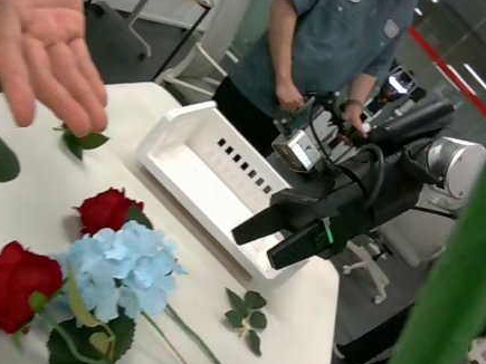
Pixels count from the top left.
Considering the gripper fingers open to 4.8 centimetres, is the pale blue bloom at <134, 268> too wide to fit between them?
A) No
B) Yes
B
Getting the pale blue bloom at <134, 268> to the green stem at <217, 362> means moving it which way on screen, right or left?
A) left
B) right
B
To get to the green stem at <217, 362>, what vertical direction in the photo does the pale blue bloom at <134, 268> need to move in?
A) up
B) down
B
